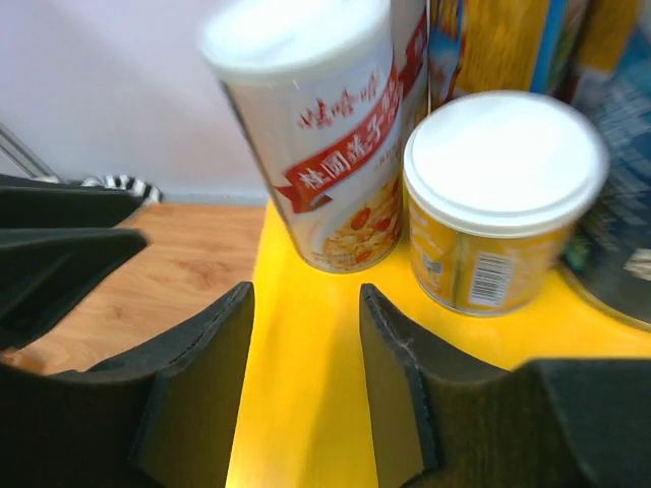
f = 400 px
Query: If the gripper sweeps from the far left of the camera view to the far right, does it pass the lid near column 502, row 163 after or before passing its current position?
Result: after
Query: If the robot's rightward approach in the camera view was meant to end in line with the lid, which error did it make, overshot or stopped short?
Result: stopped short
